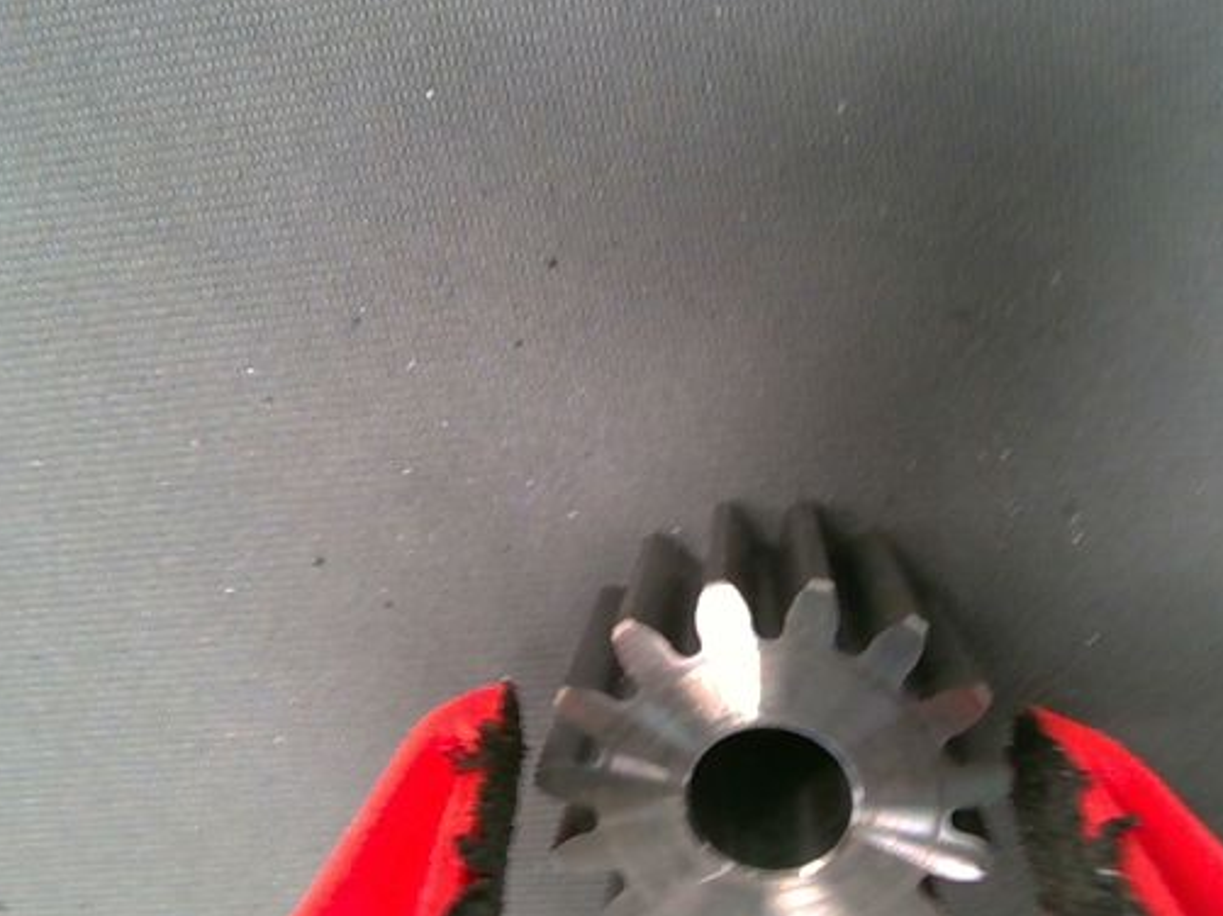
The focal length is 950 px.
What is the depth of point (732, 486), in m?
0.103
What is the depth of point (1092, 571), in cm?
10.3
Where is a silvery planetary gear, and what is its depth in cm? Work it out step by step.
Pixel: (773, 790)
Edges: (575, 662), (989, 852)
Apparent span = √((989 − 575)² + (852 − 662)²) = 456 px
True span ≈ 4.1 cm
Depth = focal length × true span / apparent span = 950 × 4.1 / 456 = 8.5 cm
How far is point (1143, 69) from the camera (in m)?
0.089
